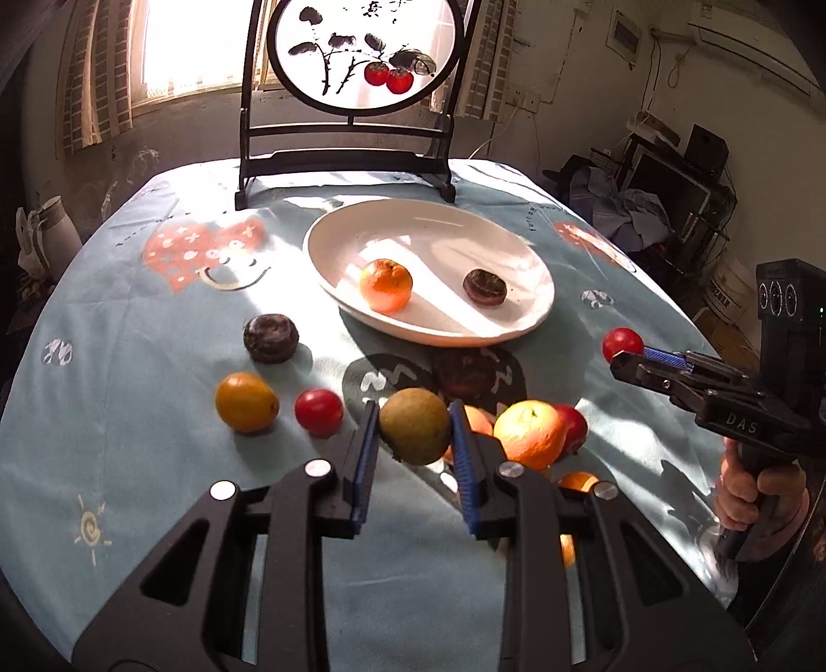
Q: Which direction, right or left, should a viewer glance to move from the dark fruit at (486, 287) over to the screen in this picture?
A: Left.
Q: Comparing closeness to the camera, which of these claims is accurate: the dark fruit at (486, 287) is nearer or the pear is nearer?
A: The pear is nearer.
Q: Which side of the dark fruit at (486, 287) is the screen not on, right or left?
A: Right.
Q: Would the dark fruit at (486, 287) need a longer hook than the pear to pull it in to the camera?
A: Yes.
